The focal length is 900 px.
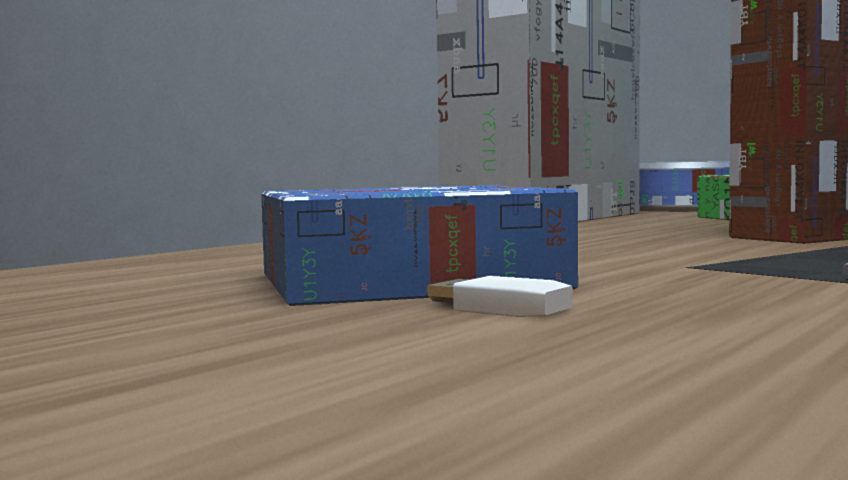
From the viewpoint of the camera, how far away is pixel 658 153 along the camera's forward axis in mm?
2953

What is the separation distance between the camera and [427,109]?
9.483 ft

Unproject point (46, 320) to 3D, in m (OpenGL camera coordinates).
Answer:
(-0.093, -0.020, -0.221)

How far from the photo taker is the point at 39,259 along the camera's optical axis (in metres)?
2.845

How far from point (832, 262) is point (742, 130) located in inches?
4.38

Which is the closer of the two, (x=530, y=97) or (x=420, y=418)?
(x=420, y=418)

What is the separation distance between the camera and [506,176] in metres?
0.507

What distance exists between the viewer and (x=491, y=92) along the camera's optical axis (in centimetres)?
50.8

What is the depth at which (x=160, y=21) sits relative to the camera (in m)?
2.811

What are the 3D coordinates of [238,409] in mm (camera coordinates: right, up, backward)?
(-28, -26, -135)

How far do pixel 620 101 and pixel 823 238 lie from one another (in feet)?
0.755

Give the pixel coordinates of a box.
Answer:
[414, 239]

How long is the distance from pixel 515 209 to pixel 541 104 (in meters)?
0.268

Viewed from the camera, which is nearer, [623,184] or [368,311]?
[368,311]

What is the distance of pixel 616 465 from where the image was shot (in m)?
0.107

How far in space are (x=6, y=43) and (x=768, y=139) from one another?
2855 millimetres

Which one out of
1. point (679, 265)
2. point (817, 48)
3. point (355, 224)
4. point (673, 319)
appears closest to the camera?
point (673, 319)

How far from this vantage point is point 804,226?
0.378m
